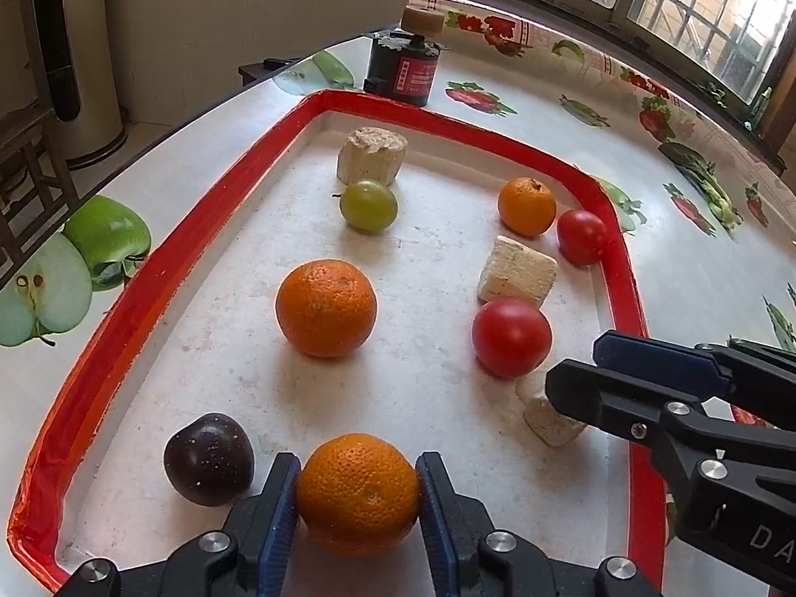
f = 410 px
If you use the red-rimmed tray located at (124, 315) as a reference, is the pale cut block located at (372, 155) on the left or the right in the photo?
Right
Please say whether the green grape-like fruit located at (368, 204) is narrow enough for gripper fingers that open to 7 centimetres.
Yes
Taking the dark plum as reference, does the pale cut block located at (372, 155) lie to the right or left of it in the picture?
Right
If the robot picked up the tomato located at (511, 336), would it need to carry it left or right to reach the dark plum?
Left
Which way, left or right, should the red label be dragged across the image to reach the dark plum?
Left
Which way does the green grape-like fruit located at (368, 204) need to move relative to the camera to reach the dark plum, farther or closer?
Closer
